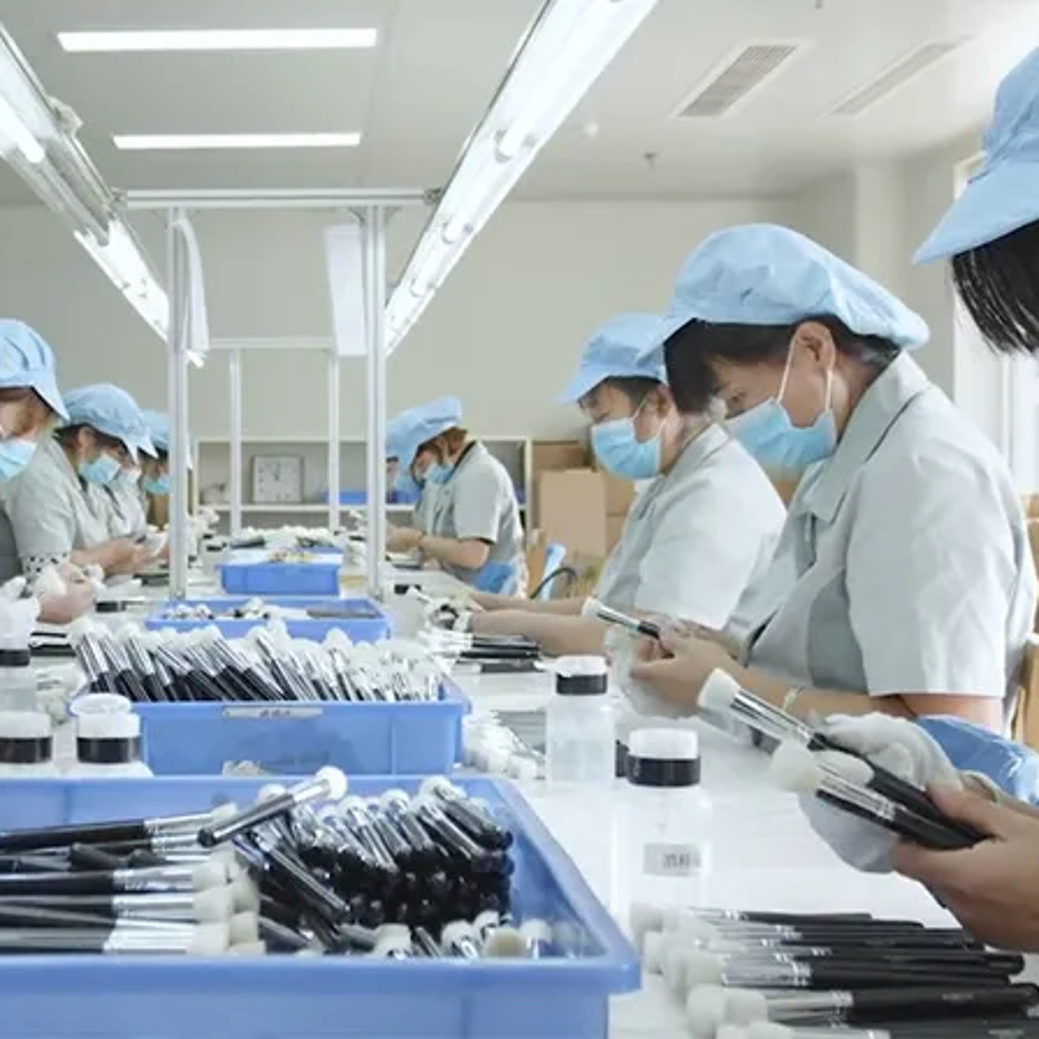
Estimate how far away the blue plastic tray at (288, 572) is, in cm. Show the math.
Endpoints: (218, 572), (340, 572)
Real span ≈ 34.6 cm
Apparent span = 340 - 218 = 122 px
Focal length ≈ 1400 px
Depth = focal length · real span / apparent span = 1400 · 34.6 / 122 = 397.0 cm
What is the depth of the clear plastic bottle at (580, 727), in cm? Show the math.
Endpoints: (584, 655), (580, 782)
Real span ≈ 15.6 cm
Apparent span = √((584 - 580)² + (782 - 655)²) = 127 px
Depth = focal length · real span / apparent span = 1400 · 15.6 / 127 = 172.0 cm
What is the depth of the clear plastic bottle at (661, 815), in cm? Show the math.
Endpoints: (640, 727), (632, 927)
Real span ≈ 19.1 cm
Apparent span = √((640 - 632)² + (927 - 727)²) = 200 px
Depth = focal length · real span / apparent span = 1400 · 19.1 / 200 = 133.7 cm
